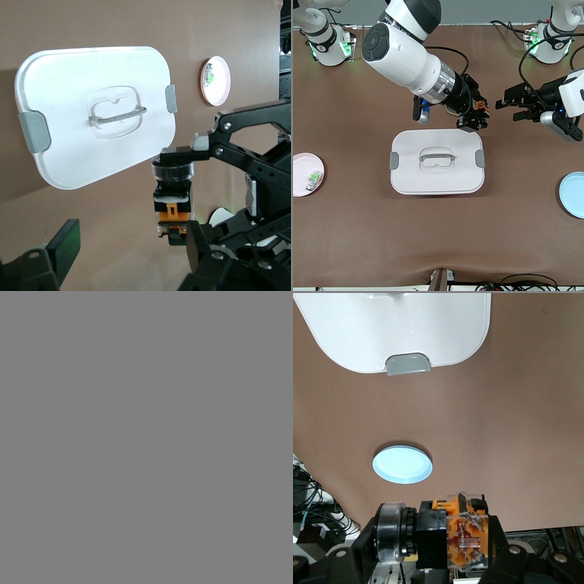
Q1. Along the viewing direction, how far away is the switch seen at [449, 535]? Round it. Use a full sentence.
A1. Along the camera's viewing axis, the switch seen at [449, 535] is 13 cm out.

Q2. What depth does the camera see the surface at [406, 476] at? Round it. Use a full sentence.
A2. In this image, the depth of the surface at [406, 476] is roughly 81 cm.

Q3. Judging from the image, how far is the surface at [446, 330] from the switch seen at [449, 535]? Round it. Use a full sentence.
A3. In the real scene, the surface at [446, 330] and the switch seen at [449, 535] are separated by 27 cm, point to point.

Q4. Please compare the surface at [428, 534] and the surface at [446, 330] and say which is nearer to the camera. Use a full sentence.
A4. Between the surface at [428, 534] and the surface at [446, 330], the lens is nearest to the surface at [428, 534].

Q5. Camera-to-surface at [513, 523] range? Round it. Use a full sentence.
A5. The distance between the lens and the surface at [513, 523] is 110 cm.

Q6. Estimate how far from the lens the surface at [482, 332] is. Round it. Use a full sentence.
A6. The camera sees the surface at [482, 332] at a depth of 31 cm.

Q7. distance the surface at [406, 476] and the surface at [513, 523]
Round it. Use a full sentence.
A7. The direct distance between the surface at [406, 476] and the surface at [513, 523] works out to 61 cm.

